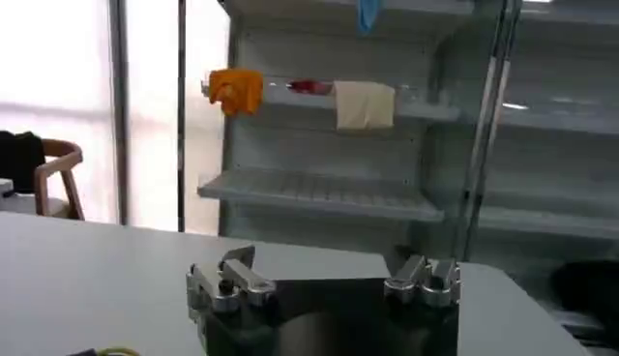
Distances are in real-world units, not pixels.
If I drew a straight line from the spot at pixel [33, 338] to the spot at pixel [601, 18], how long would it be? Answer in a sentence.

It's about 1.59 m.

From this vantage point, how far off is the spot at pixel [601, 18]? Answer in a sentence.

It's 1.04 m away.

The spot at pixel [33, 338] or the spot at pixel [604, 281]: which one is nearer the camera? Tell me briefly.

Closer: the spot at pixel [33, 338]

Range to the spot at pixel [141, 111]? Tell me briefly.

Roughly 1.77 m.

Looking at this photo, what's the depth of the spot at pixel [357, 193]? Tell me briefly.

Maybe 1.28 m.

